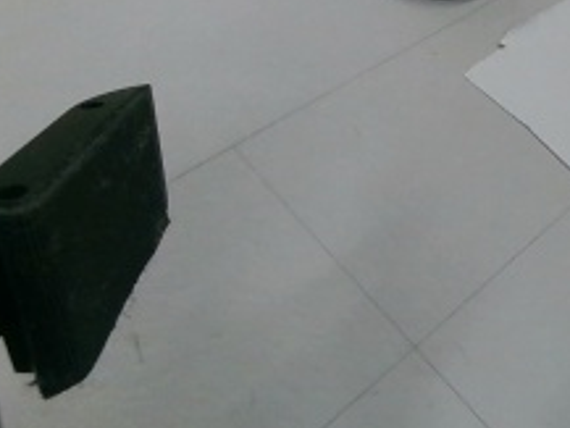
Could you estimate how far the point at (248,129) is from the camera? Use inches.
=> 8.2in.
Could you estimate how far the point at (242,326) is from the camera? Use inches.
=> 6.7in.
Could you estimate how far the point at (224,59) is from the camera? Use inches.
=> 8.9in.
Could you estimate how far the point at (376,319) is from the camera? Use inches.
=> 6.7in.
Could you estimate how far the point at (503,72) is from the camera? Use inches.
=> 8.8in.
